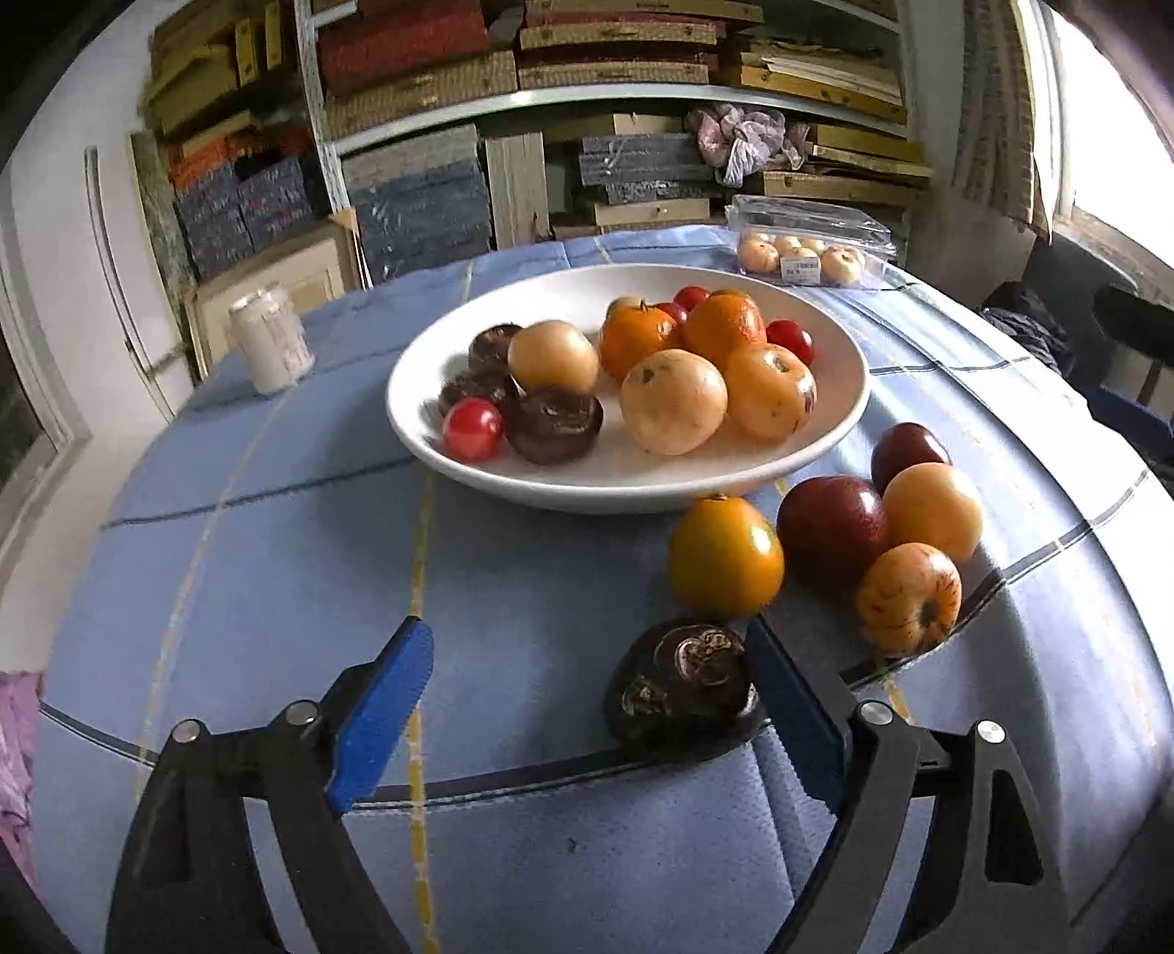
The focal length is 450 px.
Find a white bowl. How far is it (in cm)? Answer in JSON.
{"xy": [617, 475], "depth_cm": 18.7}
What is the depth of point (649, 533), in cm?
17.6
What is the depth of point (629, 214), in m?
1.108
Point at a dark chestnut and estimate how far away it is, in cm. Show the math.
Pixel: (552, 425)
Endpoints: (506, 431), (602, 418)
Span in pixels = sqrt((602 - 506)^2 + (431 - 418)^2) = 97 px
Physical span: about 4.2 cm
Distance = focal length * physical span / span in pixels = 450 * 4.2 / 97 = 19.5 cm
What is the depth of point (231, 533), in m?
0.200
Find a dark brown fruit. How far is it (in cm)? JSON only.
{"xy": [833, 525], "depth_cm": 13.0}
